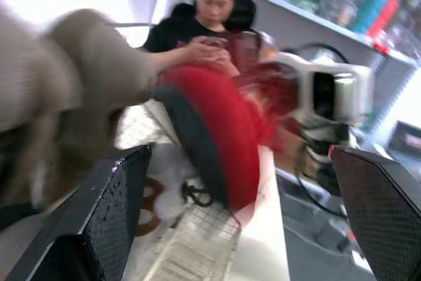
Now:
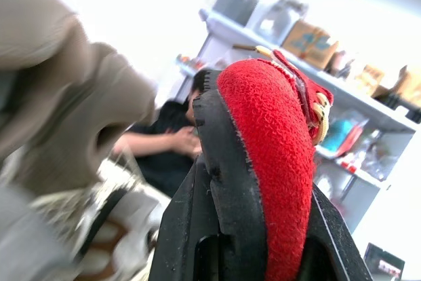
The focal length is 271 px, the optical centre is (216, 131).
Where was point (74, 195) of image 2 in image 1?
hidden
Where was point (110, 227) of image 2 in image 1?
[147, 186]
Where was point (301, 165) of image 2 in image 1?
moved
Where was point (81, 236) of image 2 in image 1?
hidden
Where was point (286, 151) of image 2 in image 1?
moved
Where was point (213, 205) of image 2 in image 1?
on the gripper
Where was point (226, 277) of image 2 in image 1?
moved
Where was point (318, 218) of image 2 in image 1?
on the gripper
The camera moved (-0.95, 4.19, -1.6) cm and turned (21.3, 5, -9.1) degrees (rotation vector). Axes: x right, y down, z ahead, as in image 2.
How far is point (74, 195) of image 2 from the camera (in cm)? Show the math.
Same point in image 1: hidden, so can't triangulate
Depth by eye ~ 19.1 cm
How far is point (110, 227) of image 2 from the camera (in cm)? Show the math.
Same point in image 1: (147, 186)
Lens distortion: small
With the camera's turn undone = (147, 186) rotated by (-21.3, -5, 9.1) degrees = (89, 292)
Shift in y = 292 - 227 = 65 px
Pixels from centre = 292 - 131 = 161 px
Depth = (focal length * move down - pixels from centre * move ahead) / shift = (271 * 4.19 - 161 * (-1.6)) / 65 = (1135.49 - (-257.6)) / 65 = 1393.09 / 65 = 21.4 cm
